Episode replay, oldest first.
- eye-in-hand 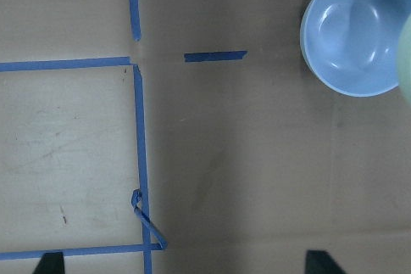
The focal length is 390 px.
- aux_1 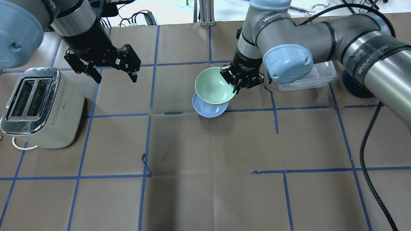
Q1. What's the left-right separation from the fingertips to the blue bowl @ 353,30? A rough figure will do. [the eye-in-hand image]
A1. 216 millimeters to the right

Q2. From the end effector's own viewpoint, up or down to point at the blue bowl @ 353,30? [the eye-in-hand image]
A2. up

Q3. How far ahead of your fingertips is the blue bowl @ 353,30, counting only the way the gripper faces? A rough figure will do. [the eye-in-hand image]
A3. roughly 306 millimeters

